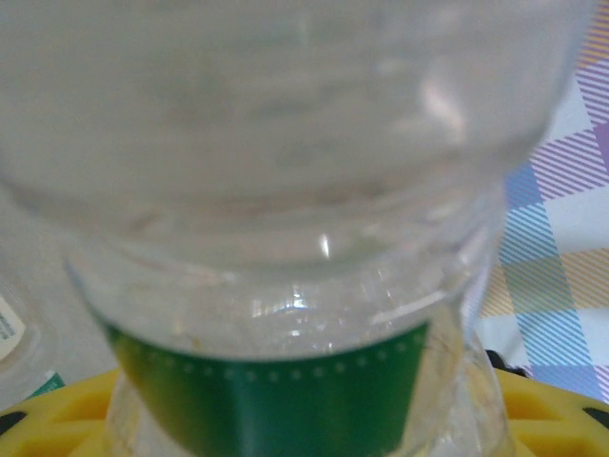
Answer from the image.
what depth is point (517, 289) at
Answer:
Approximately 63.1cm.
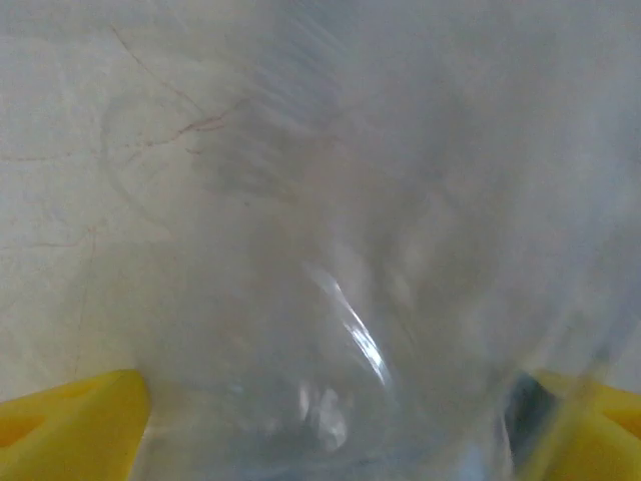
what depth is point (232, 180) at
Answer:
Approximately 8.5cm.
